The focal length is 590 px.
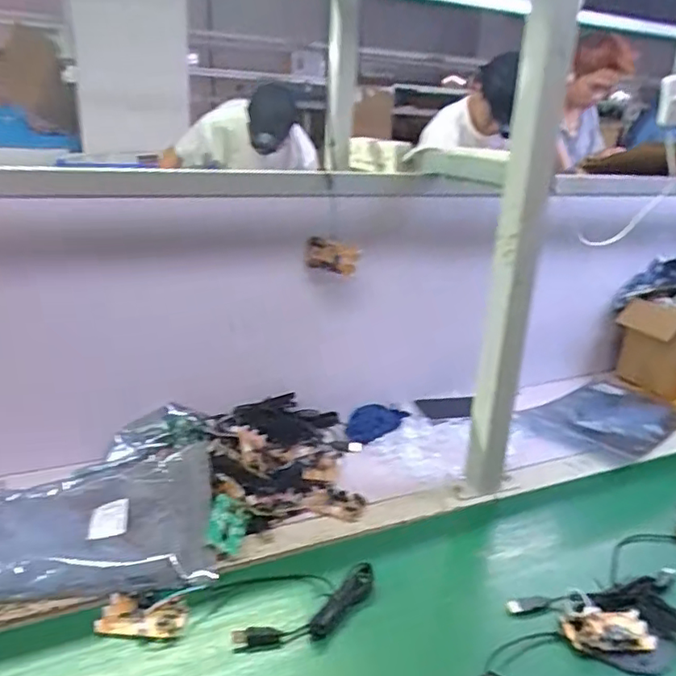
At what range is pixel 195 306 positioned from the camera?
86.7cm

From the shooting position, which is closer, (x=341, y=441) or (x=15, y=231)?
(x=15, y=231)

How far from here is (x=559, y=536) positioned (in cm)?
74.7

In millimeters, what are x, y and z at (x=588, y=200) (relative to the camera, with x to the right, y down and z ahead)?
(478, -262, 1128)

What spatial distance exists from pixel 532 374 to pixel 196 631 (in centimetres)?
84.8

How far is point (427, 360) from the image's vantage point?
1.05 meters

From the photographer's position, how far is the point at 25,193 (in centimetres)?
76.4

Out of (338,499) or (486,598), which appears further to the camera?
(338,499)

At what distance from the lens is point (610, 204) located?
3.816 ft

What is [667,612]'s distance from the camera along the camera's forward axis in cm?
61.5

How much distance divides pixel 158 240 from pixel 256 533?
0.40 m

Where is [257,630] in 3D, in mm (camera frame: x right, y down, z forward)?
(-77, 282, 571)

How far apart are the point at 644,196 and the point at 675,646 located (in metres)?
0.92

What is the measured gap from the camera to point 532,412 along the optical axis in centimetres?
107.7

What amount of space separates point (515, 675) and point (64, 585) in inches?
17.92

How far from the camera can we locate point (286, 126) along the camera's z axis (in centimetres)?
243.2

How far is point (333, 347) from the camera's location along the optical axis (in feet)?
3.24

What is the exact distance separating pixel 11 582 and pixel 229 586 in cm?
22.2

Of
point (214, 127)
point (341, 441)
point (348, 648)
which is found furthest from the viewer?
point (214, 127)

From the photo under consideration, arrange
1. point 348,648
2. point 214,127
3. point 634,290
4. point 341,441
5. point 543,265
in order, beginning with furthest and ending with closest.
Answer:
point 214,127
point 634,290
point 543,265
point 341,441
point 348,648

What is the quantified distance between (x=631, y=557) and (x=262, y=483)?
45.9 cm

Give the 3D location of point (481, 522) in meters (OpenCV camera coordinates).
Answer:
(0.188, 0.241, 0.773)
